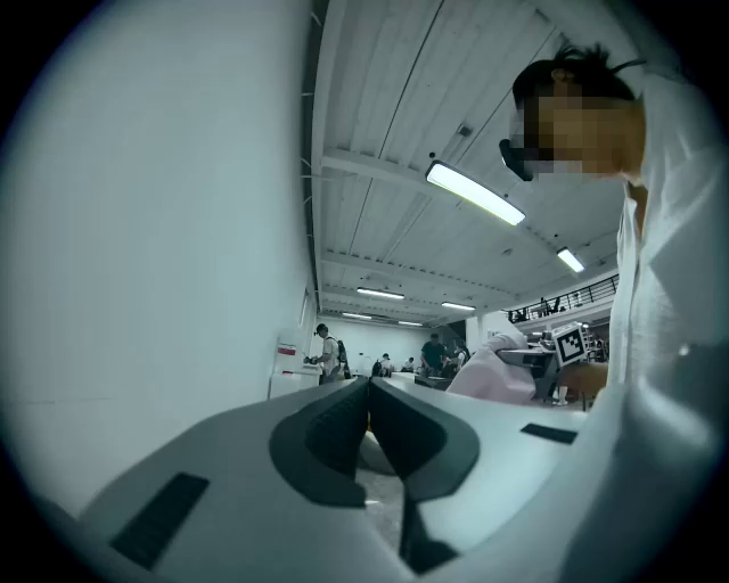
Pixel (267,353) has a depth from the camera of 140.0 cm.
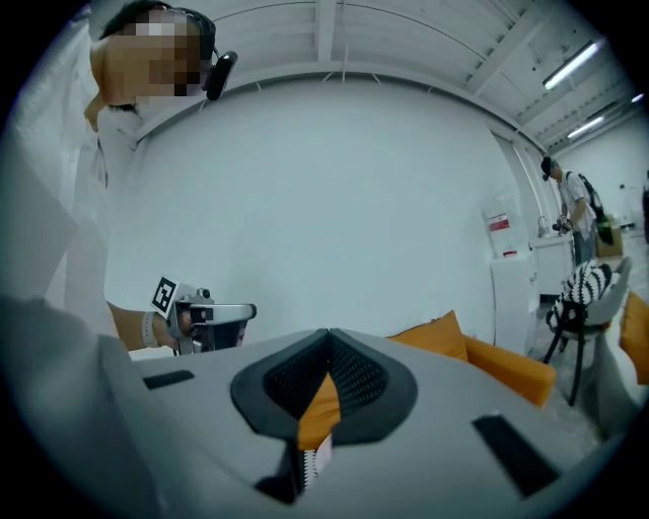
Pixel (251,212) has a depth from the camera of 79.4 cm.
